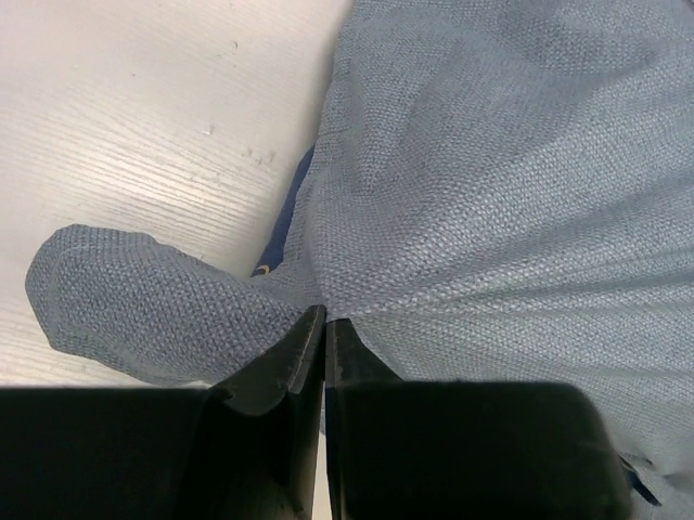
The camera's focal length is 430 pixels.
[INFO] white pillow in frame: no
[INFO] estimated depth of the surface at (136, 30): 26.9 centimetres
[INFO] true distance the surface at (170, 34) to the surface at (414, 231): 23.5 centimetres
